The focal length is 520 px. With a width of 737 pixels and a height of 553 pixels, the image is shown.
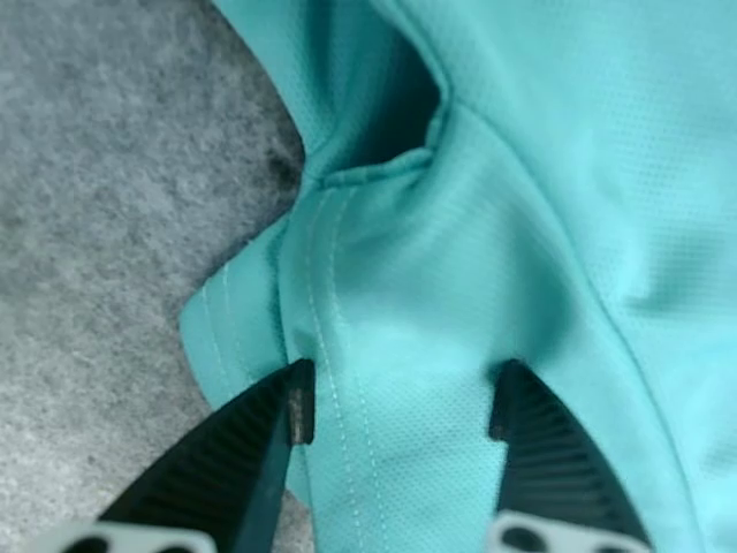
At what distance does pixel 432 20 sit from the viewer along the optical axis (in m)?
0.094

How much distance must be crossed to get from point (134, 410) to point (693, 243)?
0.134 metres

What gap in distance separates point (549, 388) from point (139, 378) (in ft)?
0.314

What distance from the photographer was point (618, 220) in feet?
0.342

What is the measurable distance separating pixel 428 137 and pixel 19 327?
104mm

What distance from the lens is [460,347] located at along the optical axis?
114 millimetres

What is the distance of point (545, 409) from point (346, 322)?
0.140ft

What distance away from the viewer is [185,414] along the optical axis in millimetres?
133

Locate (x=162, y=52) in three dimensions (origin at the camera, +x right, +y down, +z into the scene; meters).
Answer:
(-0.038, -0.042, 0.102)

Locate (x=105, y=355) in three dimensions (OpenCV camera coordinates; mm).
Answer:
(-62, 21, 127)

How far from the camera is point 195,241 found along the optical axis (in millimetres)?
116

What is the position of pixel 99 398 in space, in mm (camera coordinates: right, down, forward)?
(-65, 32, 131)

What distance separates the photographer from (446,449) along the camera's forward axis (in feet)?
0.401

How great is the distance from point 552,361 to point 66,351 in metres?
0.113

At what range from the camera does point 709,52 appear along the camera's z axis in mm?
97

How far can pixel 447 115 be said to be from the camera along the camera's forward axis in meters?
0.096

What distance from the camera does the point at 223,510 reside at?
8.1 cm
